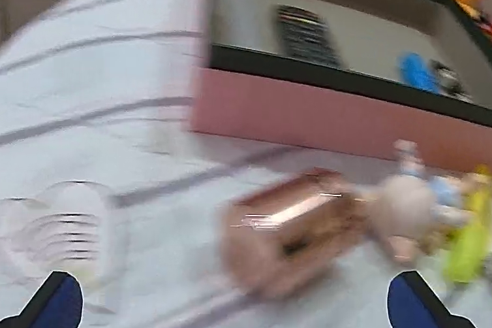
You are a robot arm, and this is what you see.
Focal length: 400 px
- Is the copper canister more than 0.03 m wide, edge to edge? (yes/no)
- Yes
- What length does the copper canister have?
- Approximately 0.066 m
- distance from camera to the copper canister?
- Approximately 0.153 m
